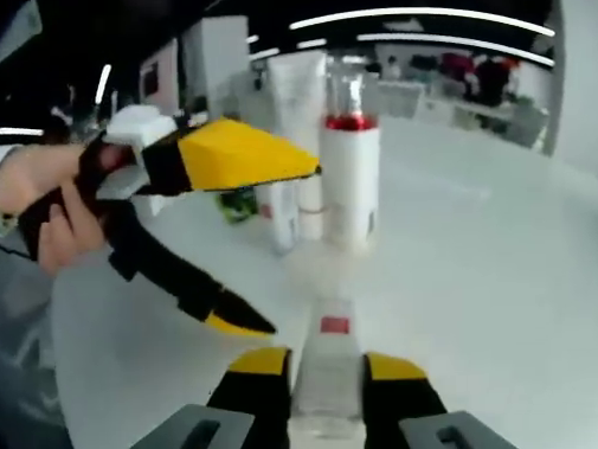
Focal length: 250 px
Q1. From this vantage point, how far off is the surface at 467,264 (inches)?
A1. The camera is 8 inches from the surface at 467,264.

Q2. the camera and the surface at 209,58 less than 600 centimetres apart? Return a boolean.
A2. true

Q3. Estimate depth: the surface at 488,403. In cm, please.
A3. That's 9 centimetres.

